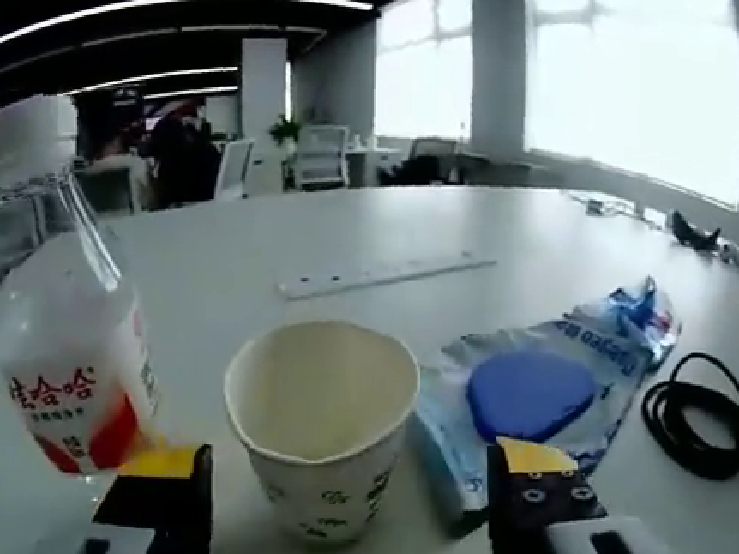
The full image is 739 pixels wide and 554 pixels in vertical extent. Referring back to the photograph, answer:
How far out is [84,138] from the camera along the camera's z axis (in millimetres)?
2083

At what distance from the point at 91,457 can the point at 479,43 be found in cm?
348.7

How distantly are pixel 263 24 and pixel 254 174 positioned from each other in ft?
10.638

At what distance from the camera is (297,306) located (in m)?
0.339

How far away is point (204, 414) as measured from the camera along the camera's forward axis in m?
0.197

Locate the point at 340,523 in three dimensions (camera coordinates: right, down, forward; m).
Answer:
(-0.009, 0.091, 0.112)

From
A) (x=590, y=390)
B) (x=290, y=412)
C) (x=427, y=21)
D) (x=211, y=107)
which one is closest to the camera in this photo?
(x=290, y=412)

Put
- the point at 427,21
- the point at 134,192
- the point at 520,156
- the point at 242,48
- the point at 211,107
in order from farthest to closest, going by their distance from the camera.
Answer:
the point at 211,107, the point at 242,48, the point at 427,21, the point at 520,156, the point at 134,192

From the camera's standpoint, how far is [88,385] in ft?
0.244

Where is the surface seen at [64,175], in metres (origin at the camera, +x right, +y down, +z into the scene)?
(-0.083, -0.029, 0.071)

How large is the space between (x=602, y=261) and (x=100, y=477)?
653mm

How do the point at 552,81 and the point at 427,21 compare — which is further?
the point at 427,21

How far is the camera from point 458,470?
15.3 centimetres

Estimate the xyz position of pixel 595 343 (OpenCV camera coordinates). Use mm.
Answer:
(190, 53, 257)

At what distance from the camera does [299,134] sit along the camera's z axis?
303.4 cm

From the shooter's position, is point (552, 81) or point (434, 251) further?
point (552, 81)

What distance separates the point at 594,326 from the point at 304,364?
0.262 m

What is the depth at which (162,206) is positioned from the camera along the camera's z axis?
5.995 ft

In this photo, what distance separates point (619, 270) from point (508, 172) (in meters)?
2.149

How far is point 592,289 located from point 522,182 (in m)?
2.164

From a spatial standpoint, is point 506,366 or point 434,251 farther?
point 434,251

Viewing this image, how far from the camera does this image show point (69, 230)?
0.073m

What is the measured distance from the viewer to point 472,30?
263.9 centimetres
